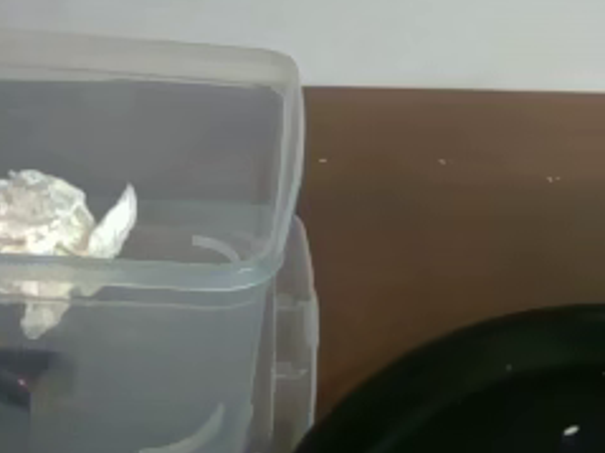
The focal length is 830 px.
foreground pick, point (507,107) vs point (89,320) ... point (89,320)
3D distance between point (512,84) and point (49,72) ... 14.8 inches
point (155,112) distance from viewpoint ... 16.5 inches
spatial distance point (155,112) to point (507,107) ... 12.1 inches
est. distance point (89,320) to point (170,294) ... 1.2 inches
